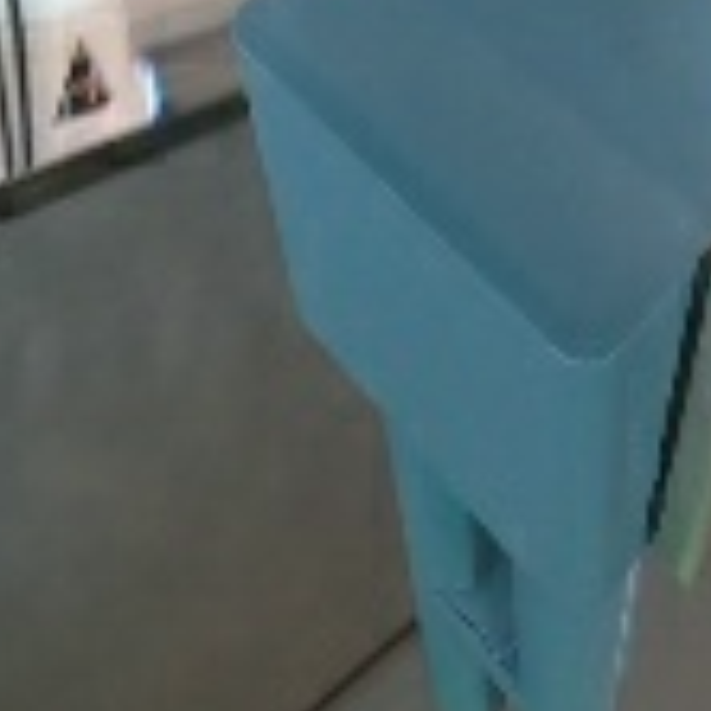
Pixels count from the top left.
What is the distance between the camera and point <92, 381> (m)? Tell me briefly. About 0.448 meters.
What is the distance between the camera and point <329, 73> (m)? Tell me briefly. About 0.138 meters.
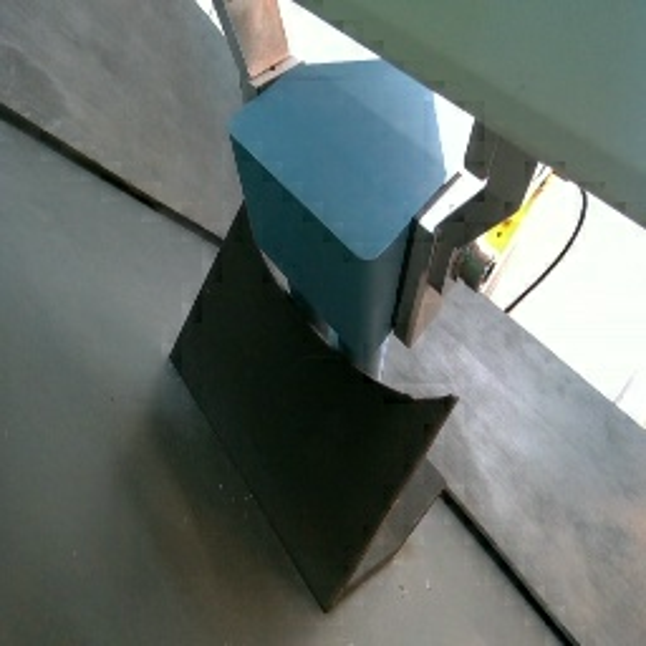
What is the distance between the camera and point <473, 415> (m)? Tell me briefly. About 0.381 meters.
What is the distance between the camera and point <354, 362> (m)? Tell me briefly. About 0.153 meters.
